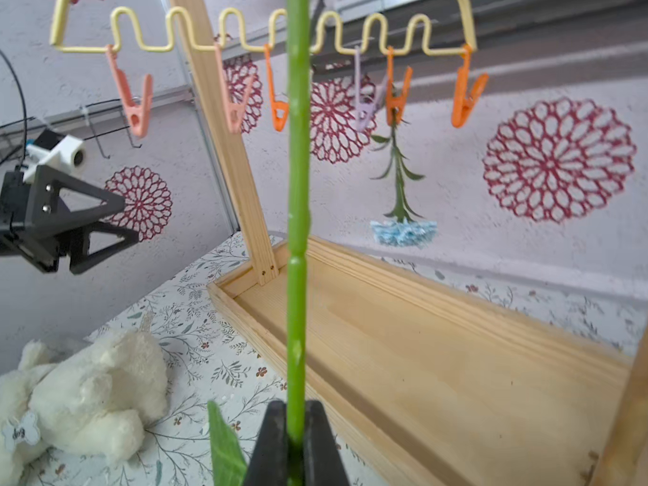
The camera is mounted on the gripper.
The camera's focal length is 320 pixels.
Figure out whether the spot at (154, 205) or the spot at (58, 67) is nearer the camera.

the spot at (58, 67)

Do you think the spot at (241, 336) or the spot at (275, 185) is closer to the camera?

the spot at (241, 336)

Camera-to-spot at (483, 154) range? No need to be exact. Write numbers in words.

fifty-four centimetres

Let me know the depth of the spot at (586, 151). No need to be exact. Write numbers in words.

forty-eight centimetres

